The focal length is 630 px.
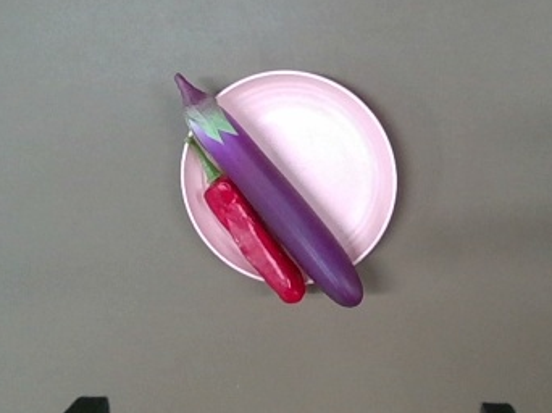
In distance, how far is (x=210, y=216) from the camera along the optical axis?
0.600 m

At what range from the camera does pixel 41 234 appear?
656 millimetres

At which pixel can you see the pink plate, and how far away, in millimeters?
(326, 142), 577 millimeters

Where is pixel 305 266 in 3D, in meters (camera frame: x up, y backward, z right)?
(-0.053, -0.556, 0.027)

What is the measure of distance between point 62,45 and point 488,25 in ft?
1.290

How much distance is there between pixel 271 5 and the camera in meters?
0.563

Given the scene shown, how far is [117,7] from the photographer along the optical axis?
58.9 centimetres

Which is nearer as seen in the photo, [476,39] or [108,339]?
[476,39]

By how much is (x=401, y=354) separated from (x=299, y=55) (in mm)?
305

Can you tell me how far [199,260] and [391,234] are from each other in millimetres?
192

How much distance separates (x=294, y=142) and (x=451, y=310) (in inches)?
8.70

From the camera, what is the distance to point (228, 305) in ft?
2.088

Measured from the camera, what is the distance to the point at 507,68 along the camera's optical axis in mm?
536

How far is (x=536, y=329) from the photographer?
0.582 metres

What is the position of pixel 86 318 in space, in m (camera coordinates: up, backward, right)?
(-0.116, -0.668, -0.195)

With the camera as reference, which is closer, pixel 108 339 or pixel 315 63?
pixel 315 63

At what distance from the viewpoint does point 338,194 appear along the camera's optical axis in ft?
1.915

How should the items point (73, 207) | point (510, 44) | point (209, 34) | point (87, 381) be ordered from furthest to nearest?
point (87, 381) > point (73, 207) > point (209, 34) > point (510, 44)
